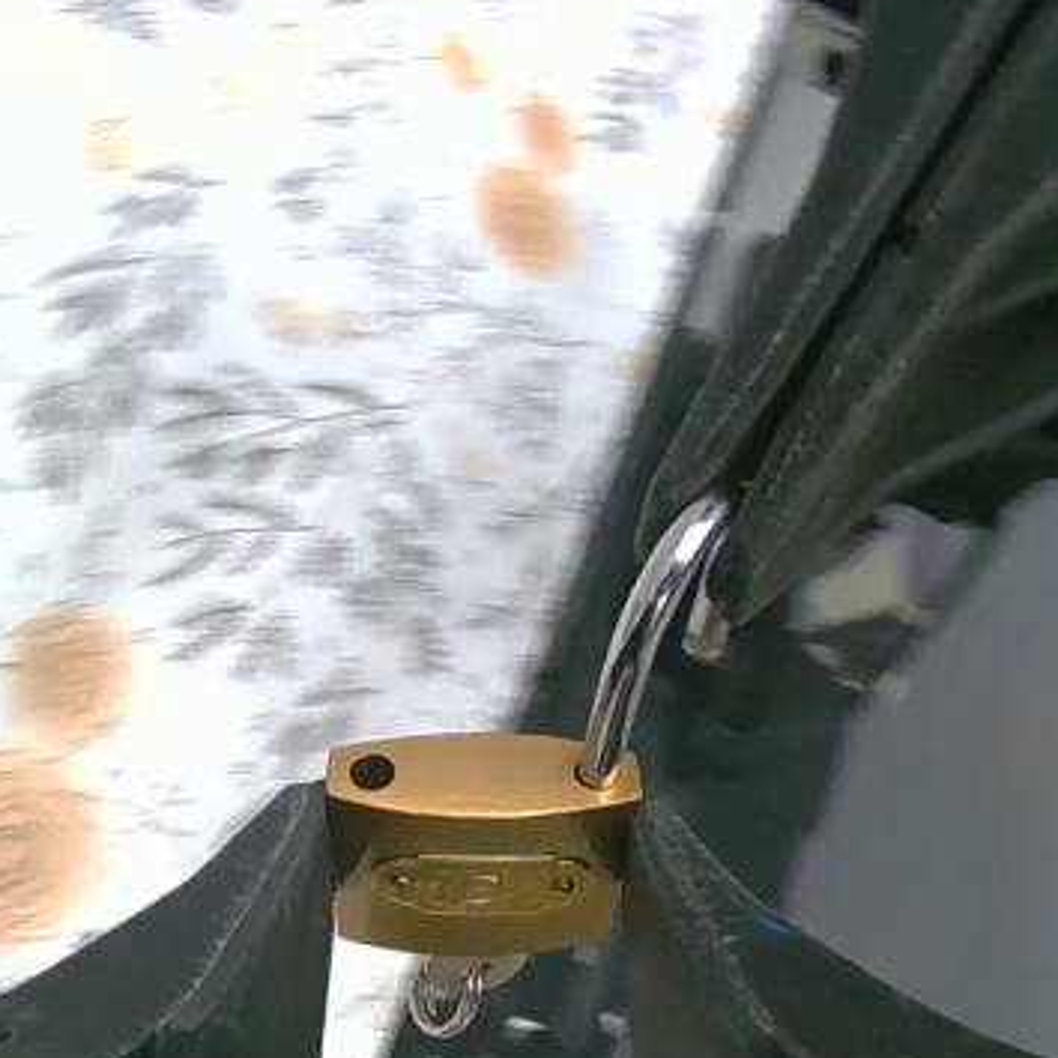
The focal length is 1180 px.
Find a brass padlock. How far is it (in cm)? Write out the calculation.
Pixel: (476, 850)
Edges: (484, 733), (484, 957)
Apparent span = 957 - 733 = 224 px
Actual span: about 2.8 cm
Depth = focal length * actual span / apparent span = 1180 * 2.8 / 224 = 14.8 cm
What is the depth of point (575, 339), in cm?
39.6
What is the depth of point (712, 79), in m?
0.478
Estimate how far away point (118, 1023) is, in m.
0.078
